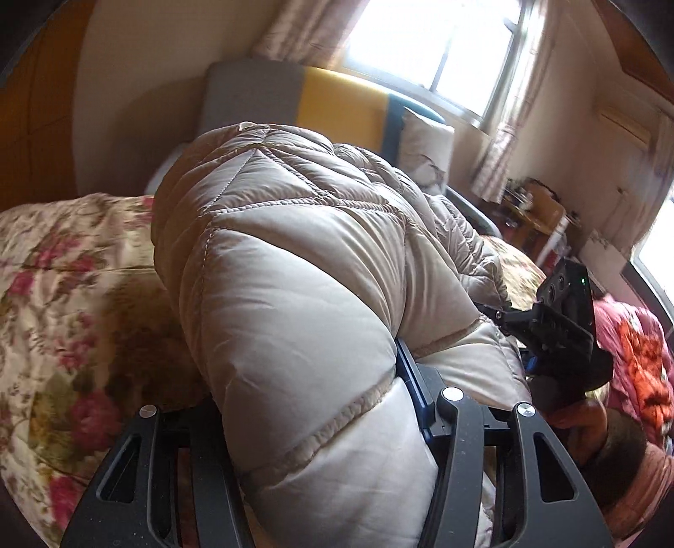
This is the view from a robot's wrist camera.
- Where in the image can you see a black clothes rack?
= no black clothes rack in this image
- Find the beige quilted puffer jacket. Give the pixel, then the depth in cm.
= column 295, row 253, 8.2 cm
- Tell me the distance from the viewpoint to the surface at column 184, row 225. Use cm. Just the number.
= 9.0
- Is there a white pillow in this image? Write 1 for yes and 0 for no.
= 1
